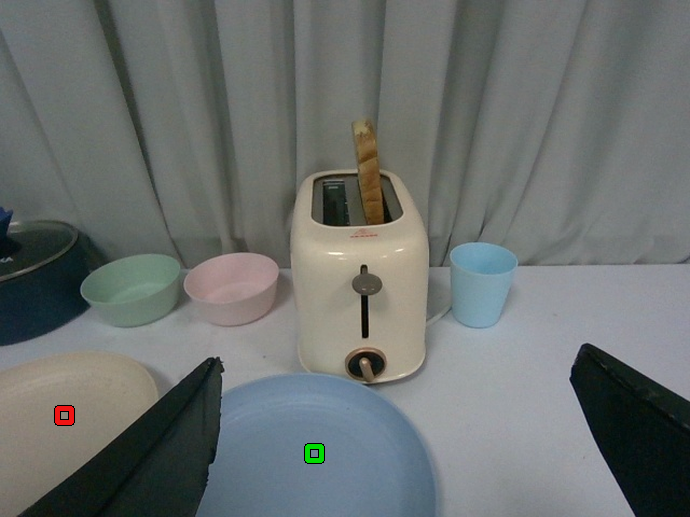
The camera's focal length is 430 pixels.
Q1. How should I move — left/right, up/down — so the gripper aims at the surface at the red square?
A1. 27.7 centimeters to the left, 25.9 centimeters down

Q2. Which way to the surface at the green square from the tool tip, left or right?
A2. left

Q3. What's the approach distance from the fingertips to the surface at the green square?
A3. 16.0 centimeters

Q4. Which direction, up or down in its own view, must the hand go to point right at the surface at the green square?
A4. down

